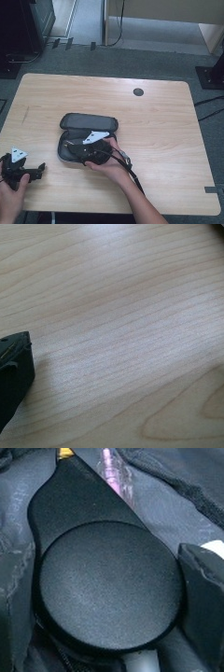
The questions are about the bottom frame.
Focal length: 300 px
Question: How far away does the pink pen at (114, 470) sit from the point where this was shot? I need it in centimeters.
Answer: 14.8 centimeters.

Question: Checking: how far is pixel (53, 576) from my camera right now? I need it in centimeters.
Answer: 8.8 centimeters from the camera.

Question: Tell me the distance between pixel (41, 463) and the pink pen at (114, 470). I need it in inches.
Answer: About 1.5 inches, straight-line.

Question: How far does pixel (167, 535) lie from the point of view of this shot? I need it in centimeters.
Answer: Pixel (167, 535) sits about 13.9 centimeters away.

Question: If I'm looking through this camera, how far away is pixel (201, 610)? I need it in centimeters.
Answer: The depth is 8.5 centimeters.

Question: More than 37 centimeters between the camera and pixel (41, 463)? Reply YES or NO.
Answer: NO

